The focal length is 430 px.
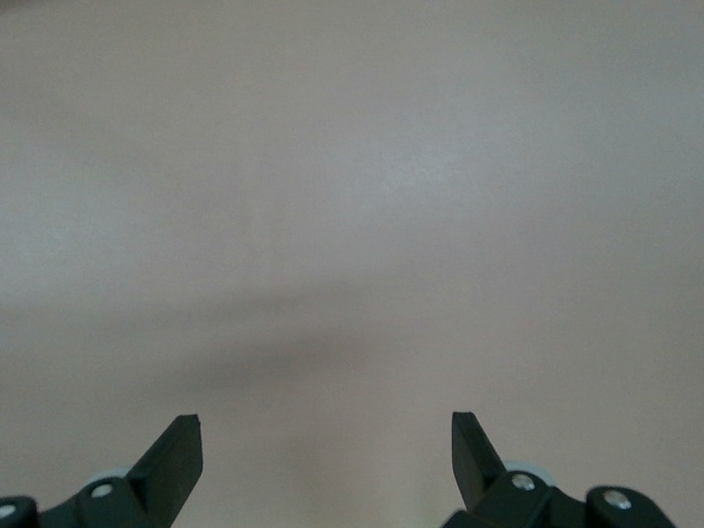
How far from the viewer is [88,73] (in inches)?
23.81

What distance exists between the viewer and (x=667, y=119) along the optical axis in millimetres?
587

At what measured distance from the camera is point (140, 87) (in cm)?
60.5

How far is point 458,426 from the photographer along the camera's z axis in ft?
0.462

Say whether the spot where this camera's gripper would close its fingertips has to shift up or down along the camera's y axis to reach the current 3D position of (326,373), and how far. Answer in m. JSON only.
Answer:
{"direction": "down", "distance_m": 0.104}

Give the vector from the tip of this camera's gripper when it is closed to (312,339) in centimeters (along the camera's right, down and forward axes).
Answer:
(-5.2, 5.1, 47.7)

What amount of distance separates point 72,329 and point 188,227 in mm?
245

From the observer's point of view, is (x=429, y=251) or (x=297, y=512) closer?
(x=429, y=251)

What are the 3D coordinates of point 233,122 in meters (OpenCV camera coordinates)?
(-0.173, -0.205, 0.607)

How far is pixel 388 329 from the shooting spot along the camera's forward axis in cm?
63.5

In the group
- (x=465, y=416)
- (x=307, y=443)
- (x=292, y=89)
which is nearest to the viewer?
(x=465, y=416)

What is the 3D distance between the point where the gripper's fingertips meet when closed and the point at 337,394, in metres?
0.504

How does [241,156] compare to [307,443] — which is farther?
[307,443]

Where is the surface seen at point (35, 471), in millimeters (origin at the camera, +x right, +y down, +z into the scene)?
(-512, 330, 677)

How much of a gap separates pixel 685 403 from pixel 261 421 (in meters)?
0.643

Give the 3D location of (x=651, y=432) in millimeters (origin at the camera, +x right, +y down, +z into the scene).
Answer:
(450, 253, 638)

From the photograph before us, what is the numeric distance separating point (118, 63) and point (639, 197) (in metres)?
0.768

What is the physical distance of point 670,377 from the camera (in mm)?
629

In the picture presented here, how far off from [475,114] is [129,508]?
606mm

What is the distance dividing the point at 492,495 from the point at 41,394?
782 mm

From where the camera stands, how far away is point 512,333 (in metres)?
0.629

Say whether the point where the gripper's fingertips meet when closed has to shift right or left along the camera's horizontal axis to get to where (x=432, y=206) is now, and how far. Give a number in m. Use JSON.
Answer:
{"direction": "right", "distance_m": 0.123}

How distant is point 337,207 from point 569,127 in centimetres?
34.5

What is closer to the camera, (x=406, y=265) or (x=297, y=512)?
(x=406, y=265)

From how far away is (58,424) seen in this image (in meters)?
0.667

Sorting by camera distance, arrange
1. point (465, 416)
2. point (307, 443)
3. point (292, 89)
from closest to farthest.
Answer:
1. point (465, 416)
2. point (292, 89)
3. point (307, 443)

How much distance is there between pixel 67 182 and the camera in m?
0.623
